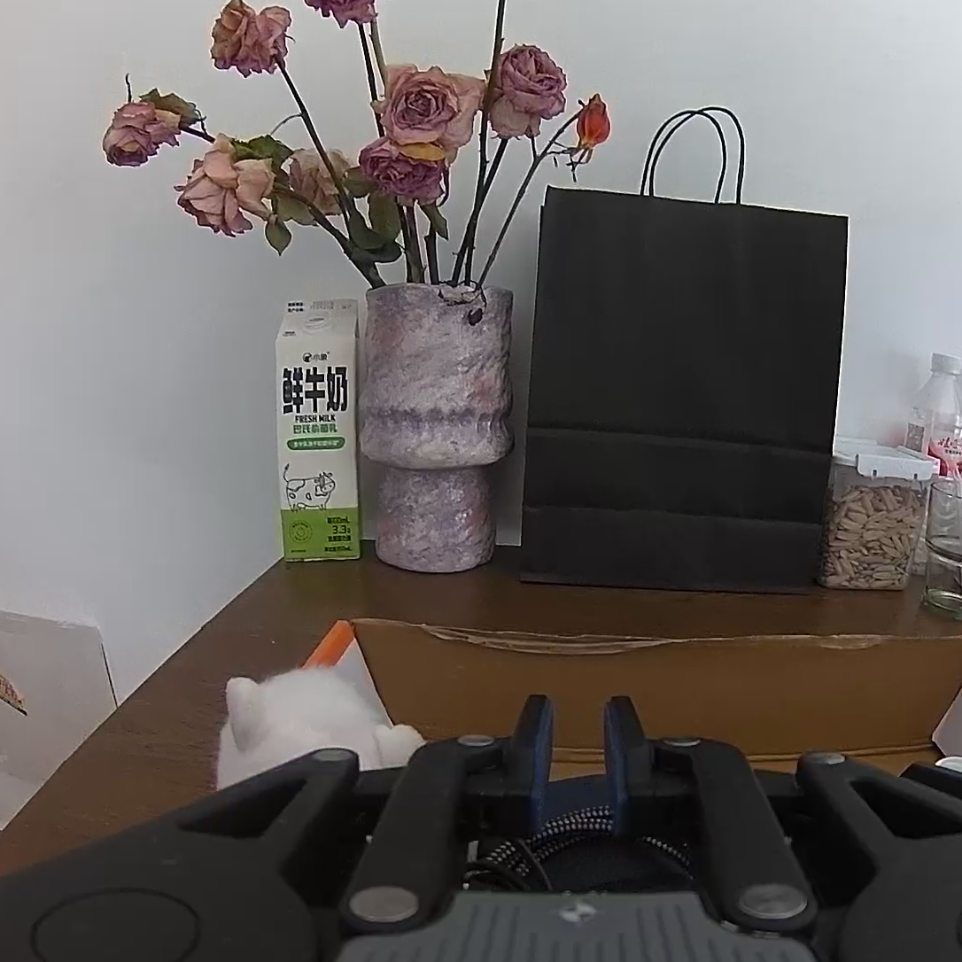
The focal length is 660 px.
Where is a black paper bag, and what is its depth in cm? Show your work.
Position in the image: (684, 390)
Opposite edges: (529, 384), (837, 405)
Size in pixels = √((837 − 529)² + (405 − 384)²) = 309 px
Physical size ≈ 25.2 cm
Distance from the camera = focal length × physical size ÷ size in pixels = 660 × 25.2 ÷ 309 = 53.8 cm
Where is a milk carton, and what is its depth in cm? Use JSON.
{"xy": [318, 443], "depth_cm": 54.0}
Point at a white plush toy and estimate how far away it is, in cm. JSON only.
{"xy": [303, 722], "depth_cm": 14.6}
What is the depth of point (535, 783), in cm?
9.5
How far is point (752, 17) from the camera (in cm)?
50.1
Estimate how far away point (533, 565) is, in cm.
55.2
